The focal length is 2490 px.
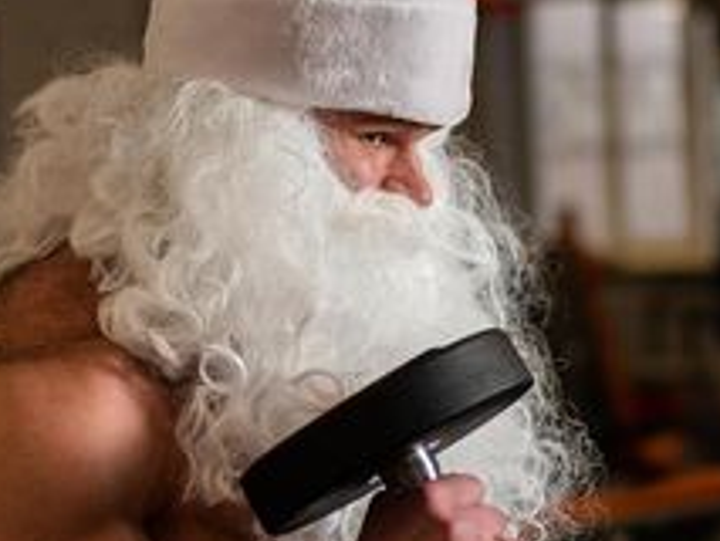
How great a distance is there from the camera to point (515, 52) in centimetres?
1501

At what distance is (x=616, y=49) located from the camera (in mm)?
15027

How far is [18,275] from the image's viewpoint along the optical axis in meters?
1.71

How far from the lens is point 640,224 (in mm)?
14978

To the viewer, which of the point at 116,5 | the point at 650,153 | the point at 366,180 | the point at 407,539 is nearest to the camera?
the point at 407,539

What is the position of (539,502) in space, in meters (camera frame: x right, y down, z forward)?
(0.13, 0.17, 1.85)

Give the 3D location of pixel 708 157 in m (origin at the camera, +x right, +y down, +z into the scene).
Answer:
(2.05, -0.67, 14.60)

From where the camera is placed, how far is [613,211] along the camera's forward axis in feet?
49.4

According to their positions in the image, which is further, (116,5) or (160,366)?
(116,5)

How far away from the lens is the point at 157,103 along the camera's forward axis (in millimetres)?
1758

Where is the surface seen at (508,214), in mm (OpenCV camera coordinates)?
(121, -45, 2025)

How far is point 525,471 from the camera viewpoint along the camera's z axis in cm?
185

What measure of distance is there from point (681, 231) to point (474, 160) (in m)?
13.0

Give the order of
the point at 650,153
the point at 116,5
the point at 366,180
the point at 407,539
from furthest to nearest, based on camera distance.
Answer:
the point at 650,153 > the point at 116,5 > the point at 366,180 > the point at 407,539

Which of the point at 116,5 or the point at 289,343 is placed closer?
the point at 289,343

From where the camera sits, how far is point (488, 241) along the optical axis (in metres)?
1.86

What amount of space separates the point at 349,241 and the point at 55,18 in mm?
4372

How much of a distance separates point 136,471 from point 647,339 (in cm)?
1258

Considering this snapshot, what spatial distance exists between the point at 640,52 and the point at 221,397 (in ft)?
44.4

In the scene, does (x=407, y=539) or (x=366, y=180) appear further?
(x=366, y=180)

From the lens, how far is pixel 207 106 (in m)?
1.73

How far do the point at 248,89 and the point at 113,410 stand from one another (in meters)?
0.30

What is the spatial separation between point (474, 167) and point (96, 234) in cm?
41
